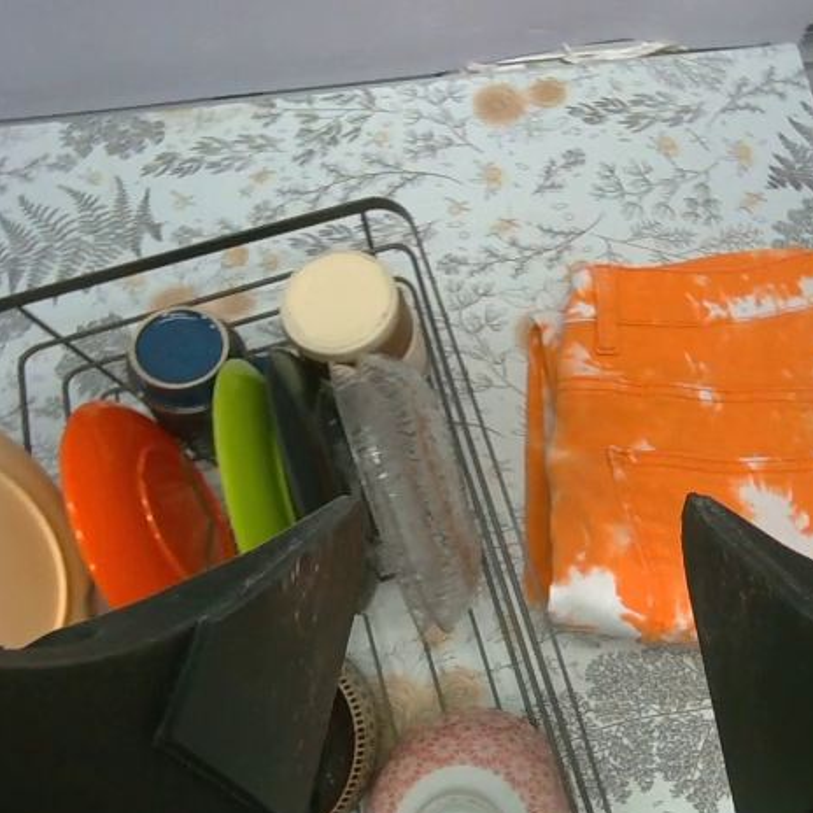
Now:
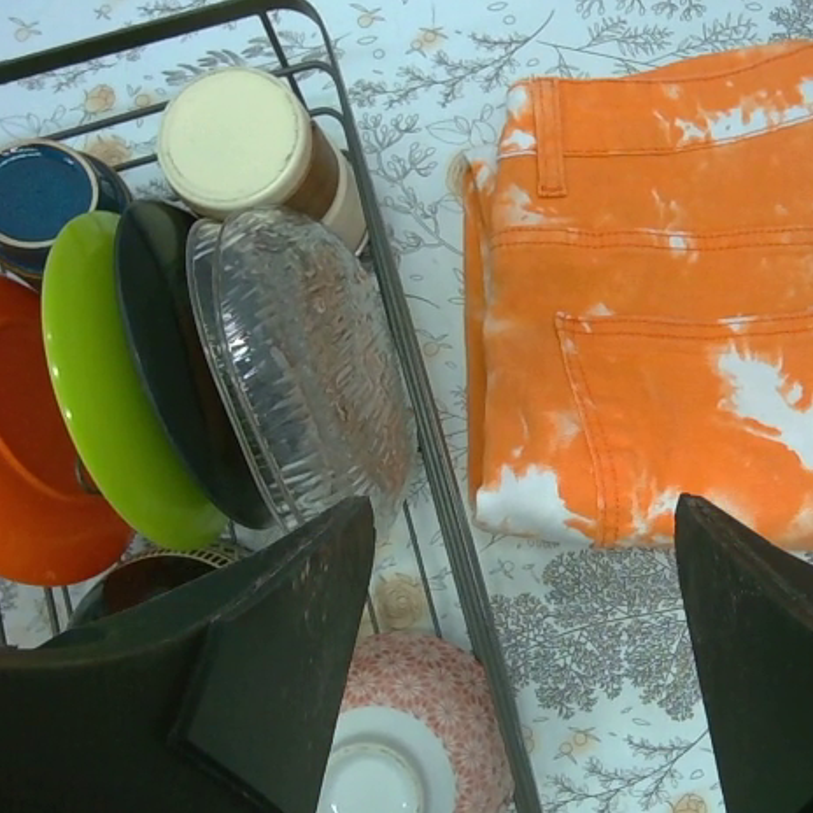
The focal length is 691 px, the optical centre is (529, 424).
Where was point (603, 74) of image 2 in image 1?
[644, 262]
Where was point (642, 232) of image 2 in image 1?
[677, 385]
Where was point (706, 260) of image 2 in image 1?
[729, 410]
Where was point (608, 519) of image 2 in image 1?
[656, 615]
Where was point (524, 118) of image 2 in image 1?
[587, 293]
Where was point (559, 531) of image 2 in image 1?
[614, 624]
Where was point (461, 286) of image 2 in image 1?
[523, 421]
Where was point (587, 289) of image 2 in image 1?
[634, 429]
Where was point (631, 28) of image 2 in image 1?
[665, 229]
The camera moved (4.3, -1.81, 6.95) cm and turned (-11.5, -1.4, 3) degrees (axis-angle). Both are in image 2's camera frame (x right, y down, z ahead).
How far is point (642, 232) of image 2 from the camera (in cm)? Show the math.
In image 1: (677, 385)
Lens distortion: small
Corrected for the turn = (677, 385) rotated by (11.5, 1.4, -3) degrees = (694, 233)
Parallax in x = 694 − 642 = 52 px
Pixels from centre = 694 − 529 = 165 px
Depth = (focal length × move right − pixels from centre × move ahead) / parallax = (691 × 4.3 − 165 × 6.95) / 52 = (2971.3 − 1146.75) / 52 = 1824.55 / 52 = 35.1 cm
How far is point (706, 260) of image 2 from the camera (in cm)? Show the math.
In image 1: (729, 410)
Lens distortion: small
Corrected for the turn = (729, 410) rotated by (11.5, 1.4, -3) degrees = (748, 257)
Parallax in x = 748 − 706 = 42 px
Pixels from centre = 748 − 529 = 219 px
Depth = (focal length × move right − pixels from centre × move ahead) / parallax = (691 × 4.3 − 219 × 6.95) / 42 = (2971.3 − 1522.05) / 42 = 1449.25 / 42 = 34.5 cm
